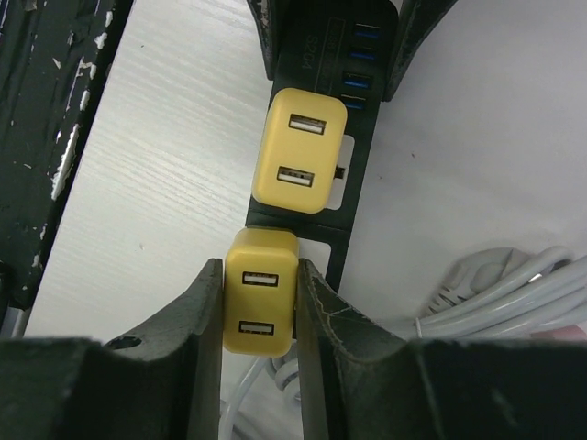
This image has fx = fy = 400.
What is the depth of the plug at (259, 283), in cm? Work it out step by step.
True size ~ 4.6 cm
Edges: (255, 355), (263, 228)
Size in the image = sqrt((263 - 255)**2 + (355 - 228)**2) = 127 px
Distance from the camera = focal length * true size / size in the image = 400 * 4.6 / 127 = 14.5 cm
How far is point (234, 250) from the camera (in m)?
0.133
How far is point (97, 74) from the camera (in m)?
0.222
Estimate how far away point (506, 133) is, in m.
0.205
